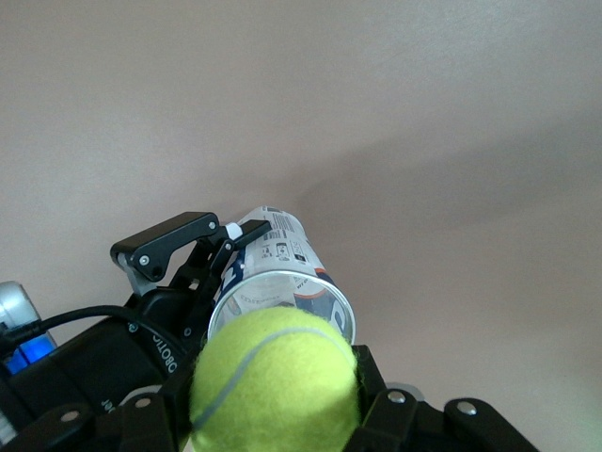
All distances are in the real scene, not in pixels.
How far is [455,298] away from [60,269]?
51.3 cm

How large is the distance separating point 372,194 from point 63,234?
39.2 cm

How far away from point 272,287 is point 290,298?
10mm

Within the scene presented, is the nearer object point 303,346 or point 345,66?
point 303,346

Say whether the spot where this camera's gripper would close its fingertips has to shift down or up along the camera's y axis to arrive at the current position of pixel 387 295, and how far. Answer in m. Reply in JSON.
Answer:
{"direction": "down", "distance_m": 0.024}

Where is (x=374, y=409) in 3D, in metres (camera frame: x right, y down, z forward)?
(0.021, 0.054, 0.107)

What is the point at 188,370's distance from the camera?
136mm

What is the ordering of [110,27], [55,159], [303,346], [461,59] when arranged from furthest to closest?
[55,159] > [110,27] > [461,59] > [303,346]

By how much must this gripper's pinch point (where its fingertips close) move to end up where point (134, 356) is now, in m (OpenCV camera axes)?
(-0.071, 0.002, 0.010)

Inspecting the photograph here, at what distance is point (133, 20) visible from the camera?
383 millimetres

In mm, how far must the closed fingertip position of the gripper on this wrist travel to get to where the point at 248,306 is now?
30

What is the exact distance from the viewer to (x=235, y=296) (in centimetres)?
18.0

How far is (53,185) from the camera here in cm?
44.5

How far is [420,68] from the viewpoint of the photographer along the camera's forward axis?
368 millimetres

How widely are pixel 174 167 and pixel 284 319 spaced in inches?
13.47

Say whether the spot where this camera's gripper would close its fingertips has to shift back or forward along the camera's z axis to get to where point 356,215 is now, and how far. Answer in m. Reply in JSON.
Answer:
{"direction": "forward", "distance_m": 0.261}

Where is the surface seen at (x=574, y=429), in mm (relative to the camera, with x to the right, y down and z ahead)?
(366, 273, 489)

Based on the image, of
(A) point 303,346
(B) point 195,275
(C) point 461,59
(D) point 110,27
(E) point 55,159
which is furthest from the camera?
(E) point 55,159

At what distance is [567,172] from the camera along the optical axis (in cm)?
38.5

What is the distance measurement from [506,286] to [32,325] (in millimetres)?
460

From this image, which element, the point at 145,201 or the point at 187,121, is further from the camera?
the point at 145,201

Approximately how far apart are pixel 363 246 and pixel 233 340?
0.321 meters

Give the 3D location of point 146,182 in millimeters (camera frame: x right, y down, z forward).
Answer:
(-188, -54, 435)

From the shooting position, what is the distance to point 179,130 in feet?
1.360

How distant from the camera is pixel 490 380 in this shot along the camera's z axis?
0.477 meters

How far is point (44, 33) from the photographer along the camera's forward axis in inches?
15.43

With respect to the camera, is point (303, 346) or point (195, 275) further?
point (195, 275)
